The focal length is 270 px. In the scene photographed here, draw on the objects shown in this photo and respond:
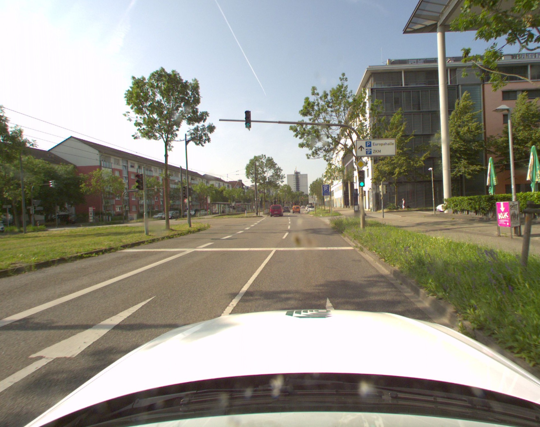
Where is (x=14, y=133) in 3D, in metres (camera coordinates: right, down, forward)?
(-16.53, -5.26, 20.35)

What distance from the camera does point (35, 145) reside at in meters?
20.2

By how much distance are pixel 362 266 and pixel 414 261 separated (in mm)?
1720

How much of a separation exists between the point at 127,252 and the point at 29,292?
487 cm

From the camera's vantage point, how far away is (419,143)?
125ft

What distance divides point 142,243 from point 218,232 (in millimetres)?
5314

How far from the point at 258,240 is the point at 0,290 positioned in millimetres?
8321

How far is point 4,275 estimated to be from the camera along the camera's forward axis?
743 centimetres

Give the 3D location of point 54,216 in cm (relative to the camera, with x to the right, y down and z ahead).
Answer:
(-3434, 33, 4969)

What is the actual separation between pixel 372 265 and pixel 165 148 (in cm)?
1518

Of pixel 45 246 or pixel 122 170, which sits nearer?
pixel 45 246

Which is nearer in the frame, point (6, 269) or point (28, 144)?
point (6, 269)

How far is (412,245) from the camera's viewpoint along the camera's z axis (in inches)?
279

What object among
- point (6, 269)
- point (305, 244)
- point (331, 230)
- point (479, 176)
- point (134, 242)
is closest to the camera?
point (6, 269)

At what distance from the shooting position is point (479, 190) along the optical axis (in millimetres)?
37304

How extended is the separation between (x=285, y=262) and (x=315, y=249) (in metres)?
2.27

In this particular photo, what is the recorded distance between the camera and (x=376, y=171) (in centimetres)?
3417

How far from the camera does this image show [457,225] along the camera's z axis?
43.5ft

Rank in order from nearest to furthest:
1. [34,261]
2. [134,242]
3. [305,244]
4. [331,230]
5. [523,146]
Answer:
[34,261] < [305,244] < [134,242] < [331,230] < [523,146]

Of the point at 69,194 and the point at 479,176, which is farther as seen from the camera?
the point at 69,194

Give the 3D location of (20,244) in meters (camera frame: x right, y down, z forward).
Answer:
(-11.49, 1.42, 14.59)

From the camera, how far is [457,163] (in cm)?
3220

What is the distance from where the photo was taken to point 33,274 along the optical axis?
749 cm
